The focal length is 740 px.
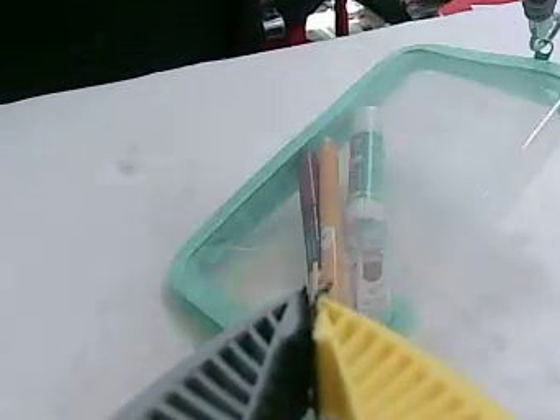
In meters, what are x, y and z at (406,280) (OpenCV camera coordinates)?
(0.065, 0.036, 0.378)

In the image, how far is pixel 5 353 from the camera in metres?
0.346

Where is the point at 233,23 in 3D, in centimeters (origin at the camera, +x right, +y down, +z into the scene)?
(-4.7, -18.9, 74.7)

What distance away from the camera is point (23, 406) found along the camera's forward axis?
0.325 m

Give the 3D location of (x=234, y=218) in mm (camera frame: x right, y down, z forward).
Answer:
(-24, 4, 406)

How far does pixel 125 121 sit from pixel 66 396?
0.678 feet

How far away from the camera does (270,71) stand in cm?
53.7

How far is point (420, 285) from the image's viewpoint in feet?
1.229

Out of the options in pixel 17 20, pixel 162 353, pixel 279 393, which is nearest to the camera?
pixel 279 393

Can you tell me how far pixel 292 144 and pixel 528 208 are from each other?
0.149 m

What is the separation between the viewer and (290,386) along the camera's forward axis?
0.119 meters

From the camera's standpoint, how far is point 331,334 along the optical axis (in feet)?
0.420

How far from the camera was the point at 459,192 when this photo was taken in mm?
422

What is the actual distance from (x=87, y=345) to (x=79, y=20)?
411 mm

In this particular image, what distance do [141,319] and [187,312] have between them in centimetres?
2.1

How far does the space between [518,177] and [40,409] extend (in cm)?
28.6

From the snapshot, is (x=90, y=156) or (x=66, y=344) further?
(x=90, y=156)

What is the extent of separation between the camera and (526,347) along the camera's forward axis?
343 mm

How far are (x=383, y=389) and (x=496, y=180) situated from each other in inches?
13.37

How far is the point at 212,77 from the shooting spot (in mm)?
528

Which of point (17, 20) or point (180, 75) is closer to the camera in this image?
point (180, 75)

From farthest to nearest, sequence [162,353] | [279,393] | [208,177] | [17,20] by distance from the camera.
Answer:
[17,20]
[208,177]
[162,353]
[279,393]
